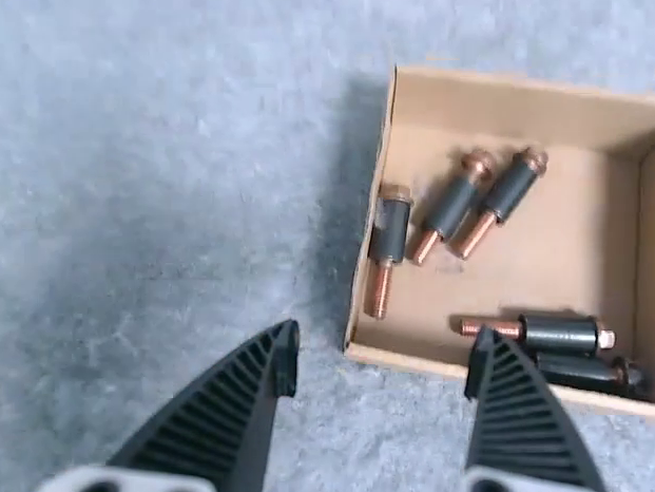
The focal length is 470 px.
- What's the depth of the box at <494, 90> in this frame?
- 0.242 m
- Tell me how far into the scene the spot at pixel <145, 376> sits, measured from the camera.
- 0.265 m
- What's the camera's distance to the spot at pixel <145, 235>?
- 0.287 m
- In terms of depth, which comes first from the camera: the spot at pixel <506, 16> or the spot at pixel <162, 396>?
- The spot at pixel <162, 396>
